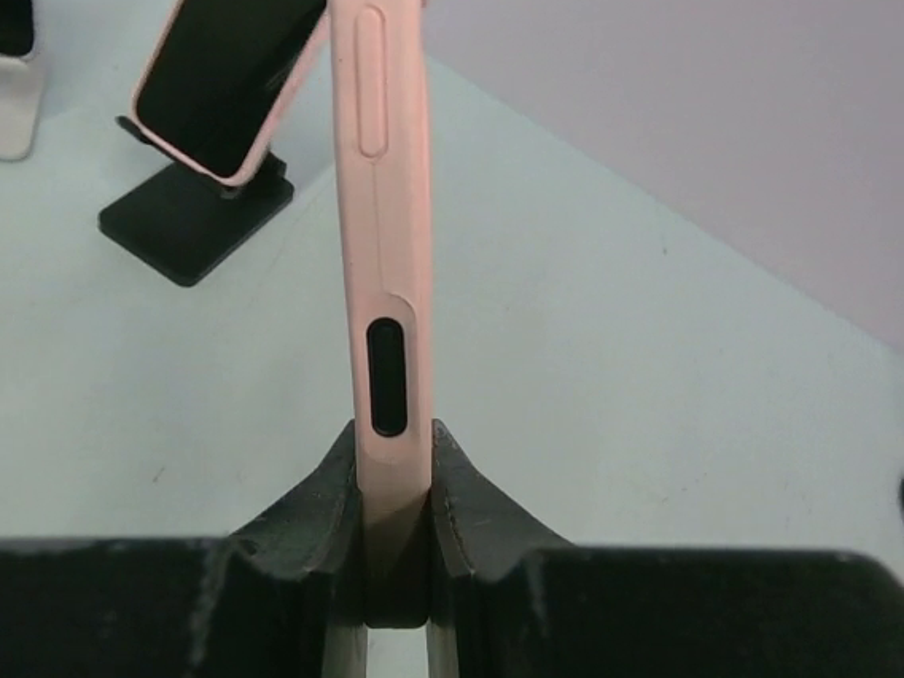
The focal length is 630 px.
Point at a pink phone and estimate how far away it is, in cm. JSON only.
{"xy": [379, 67], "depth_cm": 8.1}
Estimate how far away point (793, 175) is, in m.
0.51
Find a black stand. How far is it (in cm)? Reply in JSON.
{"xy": [177, 222], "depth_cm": 38.3}
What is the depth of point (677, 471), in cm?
41.8
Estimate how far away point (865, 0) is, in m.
0.42
